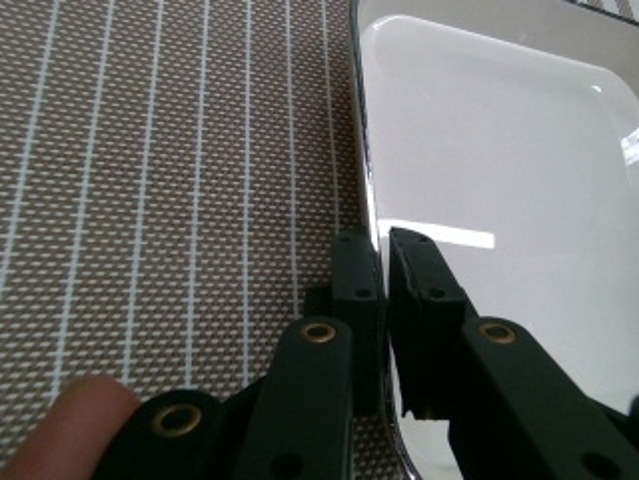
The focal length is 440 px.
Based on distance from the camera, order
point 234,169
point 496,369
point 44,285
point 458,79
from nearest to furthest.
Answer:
point 496,369 → point 44,285 → point 234,169 → point 458,79

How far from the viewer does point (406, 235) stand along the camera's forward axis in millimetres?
93

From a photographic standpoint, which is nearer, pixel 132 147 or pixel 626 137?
pixel 132 147

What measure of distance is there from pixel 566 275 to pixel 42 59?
0.528 ft

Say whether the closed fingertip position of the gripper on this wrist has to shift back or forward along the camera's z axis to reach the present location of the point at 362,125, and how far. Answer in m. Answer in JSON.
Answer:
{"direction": "back", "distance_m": 0.017}

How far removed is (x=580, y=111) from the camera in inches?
6.71

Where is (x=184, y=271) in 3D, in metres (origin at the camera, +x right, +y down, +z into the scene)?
(-0.033, 0.008, 0.107)

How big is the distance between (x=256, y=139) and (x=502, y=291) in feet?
0.266

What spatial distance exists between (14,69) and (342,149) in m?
0.085

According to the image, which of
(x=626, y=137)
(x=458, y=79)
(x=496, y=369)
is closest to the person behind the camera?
(x=496, y=369)

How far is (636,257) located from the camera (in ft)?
0.504

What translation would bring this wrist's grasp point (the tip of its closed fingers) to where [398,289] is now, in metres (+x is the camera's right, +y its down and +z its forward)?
(0.000, 0.002, -0.030)

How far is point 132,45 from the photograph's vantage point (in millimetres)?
122

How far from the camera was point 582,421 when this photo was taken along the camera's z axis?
51 millimetres

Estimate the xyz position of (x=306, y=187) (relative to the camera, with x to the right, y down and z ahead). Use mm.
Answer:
(-4, -15, 124)

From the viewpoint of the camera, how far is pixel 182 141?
11.7 centimetres

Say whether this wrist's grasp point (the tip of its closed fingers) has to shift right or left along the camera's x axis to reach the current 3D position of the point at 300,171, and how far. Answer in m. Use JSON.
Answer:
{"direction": "left", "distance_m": 0.021}

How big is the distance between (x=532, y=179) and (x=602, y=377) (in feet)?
0.218

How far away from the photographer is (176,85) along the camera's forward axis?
0.122 meters

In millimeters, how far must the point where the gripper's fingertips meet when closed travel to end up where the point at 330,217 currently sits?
22

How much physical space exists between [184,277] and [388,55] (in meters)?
0.094

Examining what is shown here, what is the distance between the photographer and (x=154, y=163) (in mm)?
113

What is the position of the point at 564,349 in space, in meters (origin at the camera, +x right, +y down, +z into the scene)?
(0.070, 0.031, 0.121)

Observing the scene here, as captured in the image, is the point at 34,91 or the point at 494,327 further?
the point at 34,91

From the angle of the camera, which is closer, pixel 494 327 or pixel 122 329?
pixel 494 327

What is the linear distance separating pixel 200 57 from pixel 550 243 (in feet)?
0.401

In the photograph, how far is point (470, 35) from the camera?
0.162 meters
